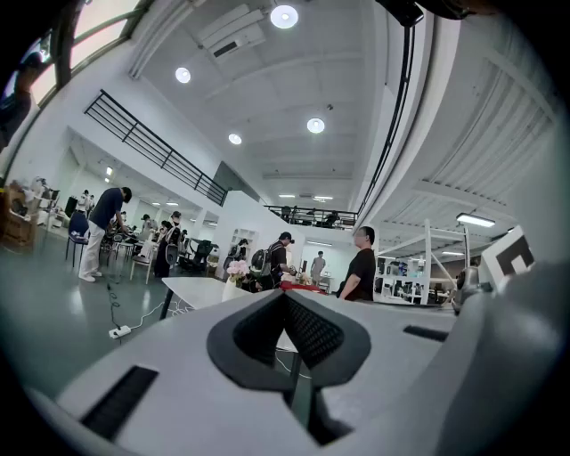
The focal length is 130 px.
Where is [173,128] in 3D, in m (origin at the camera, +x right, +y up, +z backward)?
(-3.639, 3.242, -3.099)

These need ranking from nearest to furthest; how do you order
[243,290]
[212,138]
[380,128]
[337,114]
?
[243,290] → [380,128] → [337,114] → [212,138]

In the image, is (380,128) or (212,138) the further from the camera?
(212,138)

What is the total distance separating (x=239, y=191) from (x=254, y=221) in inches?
67.38

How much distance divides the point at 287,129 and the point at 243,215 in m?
3.75

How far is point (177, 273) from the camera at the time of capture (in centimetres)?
298.8

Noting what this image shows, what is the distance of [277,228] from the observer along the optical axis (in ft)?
14.82

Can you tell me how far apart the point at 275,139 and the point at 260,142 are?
73.8 cm

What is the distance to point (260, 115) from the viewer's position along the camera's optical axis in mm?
4091

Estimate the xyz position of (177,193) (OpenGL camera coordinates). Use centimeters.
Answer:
(-343.4, 106.5, -366.1)

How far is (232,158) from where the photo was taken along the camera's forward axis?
568.1 cm

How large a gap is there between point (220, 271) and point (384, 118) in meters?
6.64

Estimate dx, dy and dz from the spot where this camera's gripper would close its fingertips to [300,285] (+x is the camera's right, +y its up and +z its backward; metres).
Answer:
(0.298, -0.991, -2.133)

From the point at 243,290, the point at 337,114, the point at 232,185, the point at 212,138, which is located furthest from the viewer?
the point at 232,185

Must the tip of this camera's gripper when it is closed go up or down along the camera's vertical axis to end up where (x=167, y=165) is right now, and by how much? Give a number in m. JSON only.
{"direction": "up", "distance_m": 1.986}

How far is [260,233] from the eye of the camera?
4541 mm

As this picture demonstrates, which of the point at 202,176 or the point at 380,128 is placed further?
the point at 202,176

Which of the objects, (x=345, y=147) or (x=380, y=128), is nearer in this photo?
(x=380, y=128)

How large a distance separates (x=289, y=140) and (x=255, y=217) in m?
3.53

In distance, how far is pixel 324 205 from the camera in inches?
363.78

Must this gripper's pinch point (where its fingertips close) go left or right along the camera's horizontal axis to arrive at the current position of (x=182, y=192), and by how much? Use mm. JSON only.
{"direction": "left", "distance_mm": 3369}

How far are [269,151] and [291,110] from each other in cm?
234.3

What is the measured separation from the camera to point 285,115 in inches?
156.56

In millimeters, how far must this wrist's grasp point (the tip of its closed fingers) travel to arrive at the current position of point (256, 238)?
4492

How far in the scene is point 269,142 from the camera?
5.30m

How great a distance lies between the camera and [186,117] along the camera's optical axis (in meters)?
3.33

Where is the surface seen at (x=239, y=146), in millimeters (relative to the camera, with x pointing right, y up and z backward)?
(-2120, 3854, -5754)
